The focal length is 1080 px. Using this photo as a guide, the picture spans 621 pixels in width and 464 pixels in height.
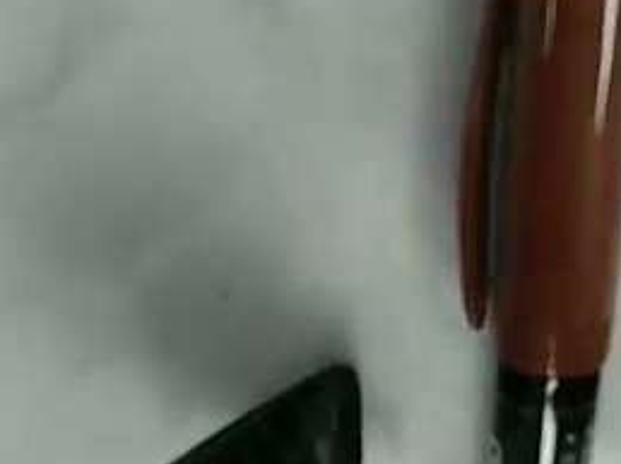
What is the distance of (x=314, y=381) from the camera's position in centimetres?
12.8

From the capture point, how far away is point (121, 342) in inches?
5.40

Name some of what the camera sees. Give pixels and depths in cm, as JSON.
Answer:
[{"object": "brown-capped pen", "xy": [559, 280], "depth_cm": 12.2}]

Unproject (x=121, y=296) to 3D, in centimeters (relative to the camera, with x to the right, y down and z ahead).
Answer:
(-2.3, 0.8, 13.5)

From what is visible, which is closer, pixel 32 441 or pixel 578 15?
pixel 578 15

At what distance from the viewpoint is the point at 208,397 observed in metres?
0.140

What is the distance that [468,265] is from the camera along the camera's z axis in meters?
0.130

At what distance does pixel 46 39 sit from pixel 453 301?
5.6 centimetres

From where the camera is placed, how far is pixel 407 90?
0.126 m

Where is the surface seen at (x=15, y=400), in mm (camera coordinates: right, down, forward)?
(-37, 21, 140)

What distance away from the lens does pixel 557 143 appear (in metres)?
0.116

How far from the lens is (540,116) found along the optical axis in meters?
0.116

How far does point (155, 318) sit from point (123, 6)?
3.8 cm

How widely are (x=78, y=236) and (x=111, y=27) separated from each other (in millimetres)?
25

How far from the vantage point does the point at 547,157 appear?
117mm

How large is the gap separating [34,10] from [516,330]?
0.213 feet
